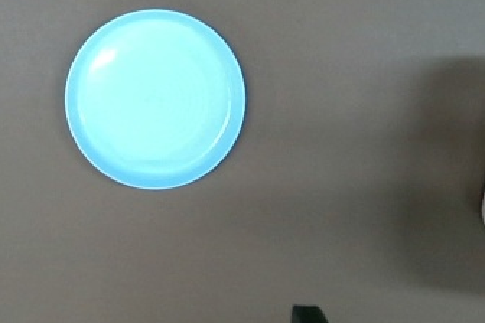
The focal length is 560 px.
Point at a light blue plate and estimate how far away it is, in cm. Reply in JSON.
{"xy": [153, 82], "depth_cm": 58.9}
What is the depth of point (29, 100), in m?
0.596
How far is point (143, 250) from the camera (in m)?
0.610
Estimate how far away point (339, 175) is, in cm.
60.3
